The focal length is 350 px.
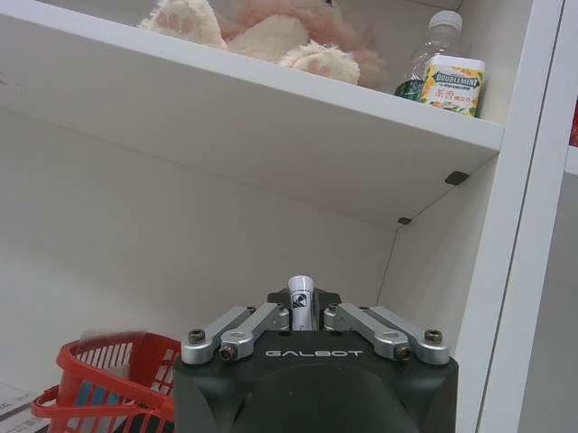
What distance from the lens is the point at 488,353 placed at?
7.28 inches

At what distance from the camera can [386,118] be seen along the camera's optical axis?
220mm

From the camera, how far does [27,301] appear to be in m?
0.439

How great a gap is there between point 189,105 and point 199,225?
192 mm

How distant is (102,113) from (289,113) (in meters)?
0.244

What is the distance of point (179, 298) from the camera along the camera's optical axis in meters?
0.434

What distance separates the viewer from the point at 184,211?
0.459 metres

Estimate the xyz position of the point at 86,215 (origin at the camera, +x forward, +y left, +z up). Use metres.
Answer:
(0.463, 0.263, 0.005)

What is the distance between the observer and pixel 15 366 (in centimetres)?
42.1

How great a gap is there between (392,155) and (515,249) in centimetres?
10.3

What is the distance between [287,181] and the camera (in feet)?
1.298

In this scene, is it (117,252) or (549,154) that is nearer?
(549,154)

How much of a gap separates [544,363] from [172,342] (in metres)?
0.430

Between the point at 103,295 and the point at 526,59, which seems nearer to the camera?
the point at 526,59

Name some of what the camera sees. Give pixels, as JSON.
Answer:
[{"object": "slim white-and-black pen", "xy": [300, 302]}]

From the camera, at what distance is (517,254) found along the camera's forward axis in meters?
0.197

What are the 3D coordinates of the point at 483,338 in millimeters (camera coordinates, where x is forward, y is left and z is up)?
(187, -105, -64)

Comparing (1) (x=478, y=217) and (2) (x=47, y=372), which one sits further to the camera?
(2) (x=47, y=372)
